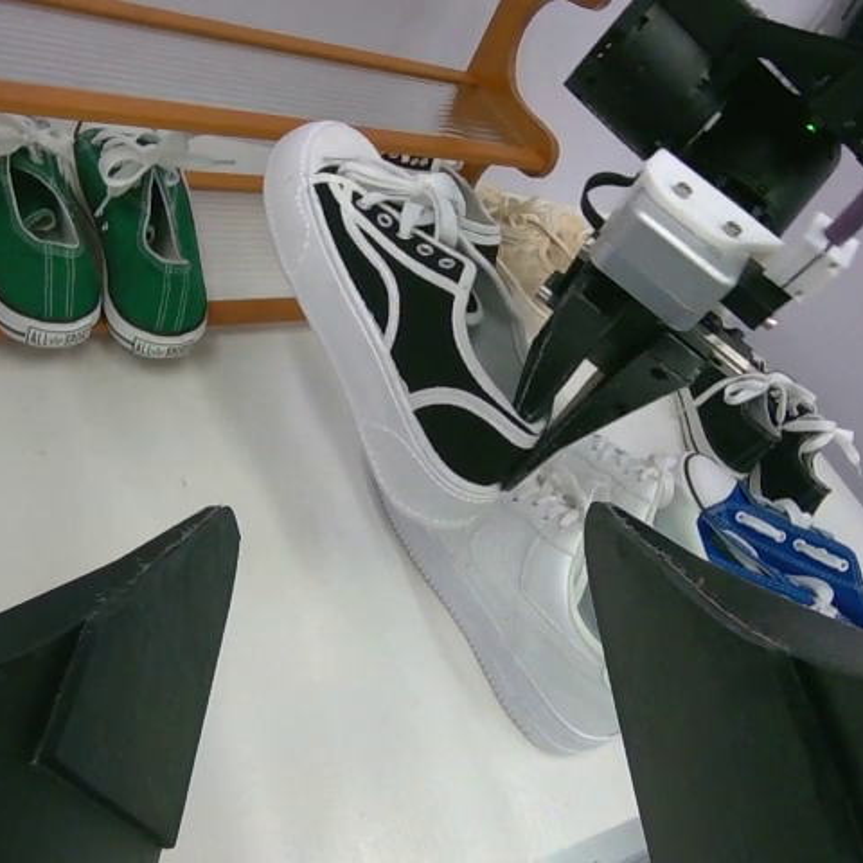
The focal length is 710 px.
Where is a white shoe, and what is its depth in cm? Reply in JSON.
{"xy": [506, 570], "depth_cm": 43.4}
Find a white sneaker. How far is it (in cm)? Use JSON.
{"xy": [545, 234], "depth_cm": 71.7}
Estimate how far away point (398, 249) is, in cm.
36.0
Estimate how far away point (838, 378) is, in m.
0.87
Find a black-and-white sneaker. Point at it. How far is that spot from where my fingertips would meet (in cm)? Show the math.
Where the fingertips would meet: pixel (409, 523), depth ≈ 14.9 cm
Black-and-white sneaker: pixel (382, 265), depth ≈ 35.6 cm
Forward = object depth - fingertip depth = 35.6 - 14.9 = 20.7 cm
Right of the fingertips ≈ -1.2 cm
Down from the fingertips ≈ -10.4 cm
Distance = √(forward² + right² + down²) = √(20.7² + (-1.2)² + (-10.4)²) = 23.2 cm
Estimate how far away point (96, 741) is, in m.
0.08
